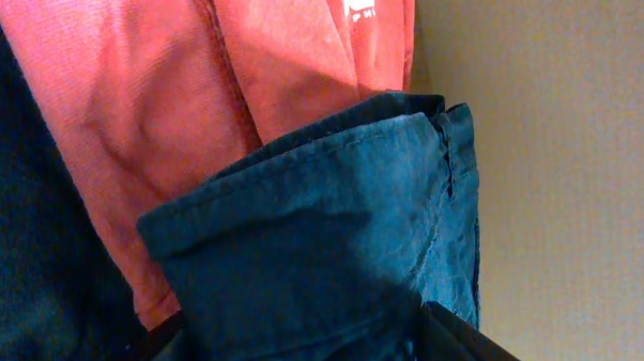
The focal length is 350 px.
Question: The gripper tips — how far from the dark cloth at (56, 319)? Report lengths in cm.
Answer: 6.3 centimetres.

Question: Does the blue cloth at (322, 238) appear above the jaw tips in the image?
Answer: Yes.

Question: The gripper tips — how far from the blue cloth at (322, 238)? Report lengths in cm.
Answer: 2.8 centimetres.

